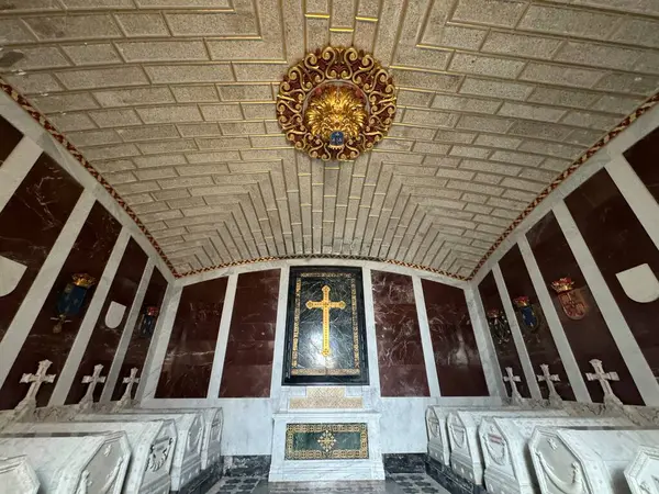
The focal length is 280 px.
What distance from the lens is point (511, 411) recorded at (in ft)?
13.4

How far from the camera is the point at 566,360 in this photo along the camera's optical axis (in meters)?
4.00

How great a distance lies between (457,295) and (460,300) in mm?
119

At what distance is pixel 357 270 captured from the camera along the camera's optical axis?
6.57m

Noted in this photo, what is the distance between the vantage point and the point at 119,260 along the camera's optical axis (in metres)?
4.47

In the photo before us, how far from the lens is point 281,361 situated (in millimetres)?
5578

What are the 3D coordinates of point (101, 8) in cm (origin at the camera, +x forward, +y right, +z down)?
(236, -195, -204)

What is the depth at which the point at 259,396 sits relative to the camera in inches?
207

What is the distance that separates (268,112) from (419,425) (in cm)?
592

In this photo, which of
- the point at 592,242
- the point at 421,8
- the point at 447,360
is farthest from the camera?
the point at 447,360

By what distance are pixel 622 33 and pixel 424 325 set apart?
5.16 m

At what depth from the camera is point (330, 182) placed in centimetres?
452

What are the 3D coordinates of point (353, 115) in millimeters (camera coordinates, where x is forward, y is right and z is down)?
(3514, 301, -1675)

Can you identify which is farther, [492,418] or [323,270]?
[323,270]

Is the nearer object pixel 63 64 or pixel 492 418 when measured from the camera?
pixel 63 64

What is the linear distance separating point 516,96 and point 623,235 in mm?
2041

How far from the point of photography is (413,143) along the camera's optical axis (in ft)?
12.5

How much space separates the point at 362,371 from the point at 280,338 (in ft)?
5.96

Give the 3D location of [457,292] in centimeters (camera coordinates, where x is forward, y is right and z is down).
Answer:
(654, 304, 108)

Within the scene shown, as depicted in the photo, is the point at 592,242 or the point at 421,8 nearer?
the point at 421,8

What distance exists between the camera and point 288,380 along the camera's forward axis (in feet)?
17.8

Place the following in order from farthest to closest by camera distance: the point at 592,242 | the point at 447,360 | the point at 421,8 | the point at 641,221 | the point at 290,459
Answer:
the point at 447,360, the point at 290,459, the point at 592,242, the point at 641,221, the point at 421,8

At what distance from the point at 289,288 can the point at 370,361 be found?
2.34 metres
